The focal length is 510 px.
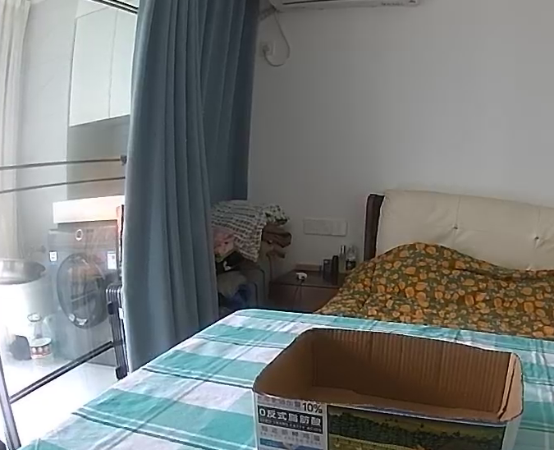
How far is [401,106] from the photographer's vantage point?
2.813 metres

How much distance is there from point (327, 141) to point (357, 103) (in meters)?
0.293

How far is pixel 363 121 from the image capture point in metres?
2.907

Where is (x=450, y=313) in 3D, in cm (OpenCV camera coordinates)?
(76.0, 37.4, 210.3)

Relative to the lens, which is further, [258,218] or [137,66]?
[258,218]

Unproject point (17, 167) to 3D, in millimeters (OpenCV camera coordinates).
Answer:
(-1682, -484, 2990)

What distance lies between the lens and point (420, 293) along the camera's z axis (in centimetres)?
228.6

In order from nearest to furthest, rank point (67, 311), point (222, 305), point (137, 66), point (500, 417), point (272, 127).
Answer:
point (500, 417), point (137, 66), point (222, 305), point (67, 311), point (272, 127)

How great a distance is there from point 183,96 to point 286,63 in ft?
3.347

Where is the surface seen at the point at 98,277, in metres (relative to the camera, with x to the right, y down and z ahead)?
(-0.975, 0.234, 2.642)

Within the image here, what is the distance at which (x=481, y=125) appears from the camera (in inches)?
103.76

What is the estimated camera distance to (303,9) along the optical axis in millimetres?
2992

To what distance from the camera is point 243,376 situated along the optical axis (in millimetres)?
765

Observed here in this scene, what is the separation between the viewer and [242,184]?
126.55 inches

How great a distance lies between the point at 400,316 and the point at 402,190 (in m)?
0.977

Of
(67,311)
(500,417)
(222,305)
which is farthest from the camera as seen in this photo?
(67,311)

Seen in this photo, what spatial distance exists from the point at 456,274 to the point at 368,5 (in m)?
1.697

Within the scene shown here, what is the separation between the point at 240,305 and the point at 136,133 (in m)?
1.091

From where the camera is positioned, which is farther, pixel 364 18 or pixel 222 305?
pixel 364 18

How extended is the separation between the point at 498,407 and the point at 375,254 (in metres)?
2.255

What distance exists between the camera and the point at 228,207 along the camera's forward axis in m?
3.042

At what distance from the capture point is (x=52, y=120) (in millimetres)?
3140

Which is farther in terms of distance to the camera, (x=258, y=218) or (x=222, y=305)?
(x=258, y=218)
